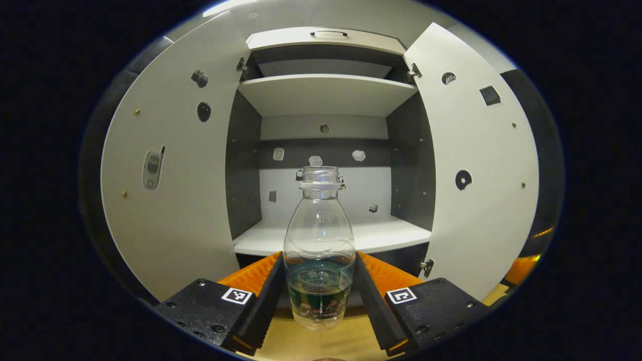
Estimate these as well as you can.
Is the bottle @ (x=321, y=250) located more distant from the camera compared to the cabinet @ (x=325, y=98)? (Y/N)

N

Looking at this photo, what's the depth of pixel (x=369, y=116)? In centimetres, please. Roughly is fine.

58 centimetres

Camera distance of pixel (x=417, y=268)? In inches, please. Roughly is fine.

13 inches

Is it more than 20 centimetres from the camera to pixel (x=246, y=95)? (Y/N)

Y

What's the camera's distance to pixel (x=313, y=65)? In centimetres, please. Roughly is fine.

44 centimetres

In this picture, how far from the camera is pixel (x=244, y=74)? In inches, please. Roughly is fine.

12 inches

